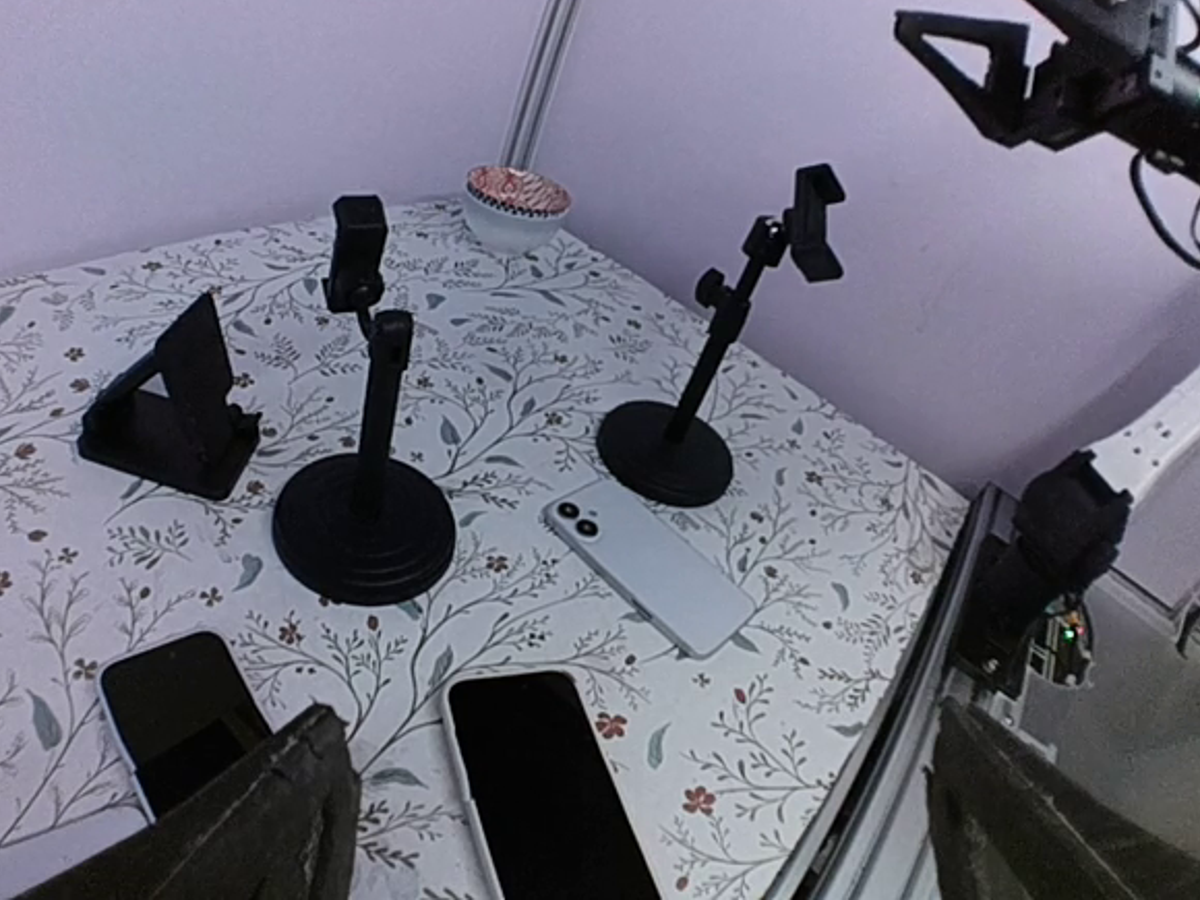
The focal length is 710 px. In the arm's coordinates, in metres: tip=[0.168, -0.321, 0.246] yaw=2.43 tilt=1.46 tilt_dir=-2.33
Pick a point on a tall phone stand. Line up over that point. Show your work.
Tall phone stand: at (363, 522)
Spot straight below the gripper: below the image
Gap right in the image ≈ -0.089 m
Gap up in the image ≈ 0.231 m
Image right, in the arm's axes = (cos(yaw), sin(yaw)) = (cos(2.43), sin(2.43)) = (-0.757, 0.653)
Image up, in the arm's axes = (-sin(yaw), cos(yaw)) = (-0.653, -0.757)
Move = gap right × image right + gap up × image up = -0.089 × (-0.757, 0.653) + 0.231 × (-0.653, -0.757) = (-0.083, -0.233) m
Target = tip + move = (0.168, -0.321) + (-0.083, -0.233) = (0.085, -0.554) m
Distance to move = √((-0.083)² + (-0.233)²) = 0.247 m
Lined up before the move (within 0.02 m)? 0.247 ≥ 0.02, so no
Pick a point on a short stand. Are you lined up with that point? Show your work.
Short stand: at (187, 439)
Spot straight below the gripper: below the image
Gap right in the image ≈ -0.204 m
Gap up in the image ≈ 0.230 m
Image right, in the arm's axes = (cos(yaw), sin(yaw)) = (cos(2.43), sin(2.43)) = (-0.757, 0.653)
Image up, in the arm's axes = (-sin(yaw), cos(yaw)) = (-0.653, -0.757)
Move = gap right × image right + gap up × image up = -0.204 × (-0.757, 0.653) + 0.230 × (-0.653, -0.757) = (0.004, -0.307) m
Target = tip + move = (0.168, -0.321) + (0.004, -0.307) = (0.172, -0.628) m
Distance to move = √(0.004² + (-0.307)²) = 0.307 m
Lined up (within 0.02 m)? 0.307 ≥ 0.02, so no
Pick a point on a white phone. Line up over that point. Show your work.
White phone: at (679, 590)
Spot straight below the gripper: below the image
Gap right in the image ≈ 0.113 m
Gap up in the image ≈ 0.257 m
Image right, in the arm's axes = (cos(yaw), sin(yaw)) = (cos(2.43), sin(2.43)) = (-0.757, 0.653)
Image up, in the arm's axes = (-sin(yaw), cos(yaw)) = (-0.653, -0.757)
Move = gap right × image right + gap up × image up = 0.113 × (-0.757, 0.653) + 0.257 × (-0.653, -0.757) = (-0.253, -0.121) m
Target = tip + move = (0.168, -0.321) + (-0.253, -0.121) = (-0.085, -0.442) m
Distance to move = √((-0.253)² + (-0.121)²) = 0.280 m
Lined up before the move (within 0.02 m)? 0.280 ≥ 0.02, so no
